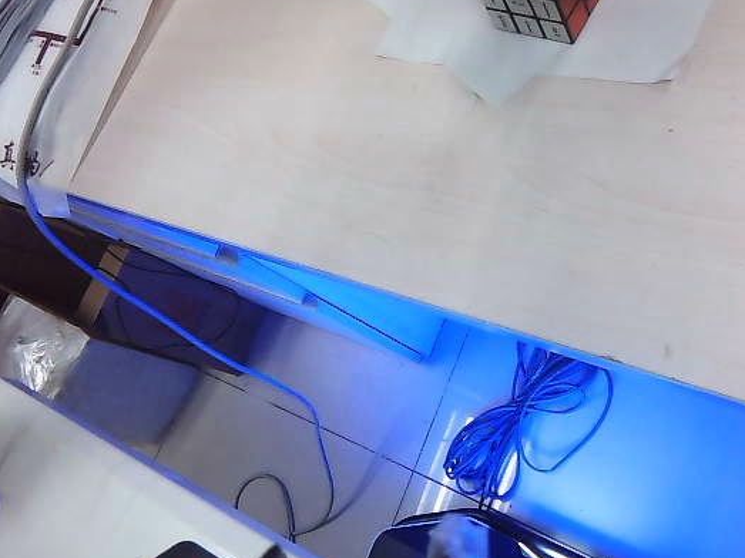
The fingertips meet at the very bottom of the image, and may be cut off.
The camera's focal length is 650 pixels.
**Exercise: find the lateral displacement from the fingertips to the cube at (520, 6). Answer in a sentence.**
That's 6.1 centimeters right.

**23 centimeters forward along the gripper axis — would that still leave it short of the cube at (520, 6)? Write 1 for yes and 0 for no.**
1

**Does pointing the jaws straight at the cube at (520, 6) require an upward or a downward shift in the gripper camera image? Tell me briefly.**
In the picture, up.

